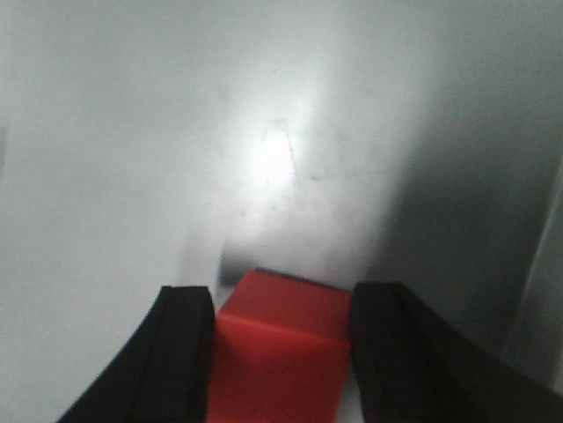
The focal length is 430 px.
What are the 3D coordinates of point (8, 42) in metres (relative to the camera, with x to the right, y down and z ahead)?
(-0.099, -0.053, 0.157)

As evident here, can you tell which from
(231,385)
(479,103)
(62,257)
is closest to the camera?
(231,385)

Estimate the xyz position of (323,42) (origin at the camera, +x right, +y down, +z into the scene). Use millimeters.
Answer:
(12, -46, 135)

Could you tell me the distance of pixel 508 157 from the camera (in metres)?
0.133

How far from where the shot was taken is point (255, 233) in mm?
148

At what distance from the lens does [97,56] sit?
149mm

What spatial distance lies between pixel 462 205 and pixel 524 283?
0.030 meters

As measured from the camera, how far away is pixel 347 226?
142mm

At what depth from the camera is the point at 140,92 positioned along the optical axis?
14.8 centimetres

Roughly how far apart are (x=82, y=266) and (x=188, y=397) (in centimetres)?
10.3

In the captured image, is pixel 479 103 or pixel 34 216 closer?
pixel 479 103

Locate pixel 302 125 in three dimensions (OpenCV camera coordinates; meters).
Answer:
(0.006, -0.021, 0.139)

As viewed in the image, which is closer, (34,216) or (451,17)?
(451,17)

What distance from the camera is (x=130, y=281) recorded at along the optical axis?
0.523ft

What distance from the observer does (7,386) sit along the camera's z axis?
0.178 metres

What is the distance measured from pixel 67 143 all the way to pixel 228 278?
0.075m

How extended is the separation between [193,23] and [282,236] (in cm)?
7.5

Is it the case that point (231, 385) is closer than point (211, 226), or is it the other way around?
point (231, 385)

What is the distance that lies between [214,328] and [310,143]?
64 millimetres

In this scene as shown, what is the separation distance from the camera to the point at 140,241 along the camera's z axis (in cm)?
15.6

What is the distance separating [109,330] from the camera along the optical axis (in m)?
0.164

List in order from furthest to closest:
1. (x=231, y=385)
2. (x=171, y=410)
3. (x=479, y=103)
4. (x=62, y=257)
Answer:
(x=62, y=257), (x=479, y=103), (x=231, y=385), (x=171, y=410)

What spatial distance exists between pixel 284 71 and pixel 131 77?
0.172ft
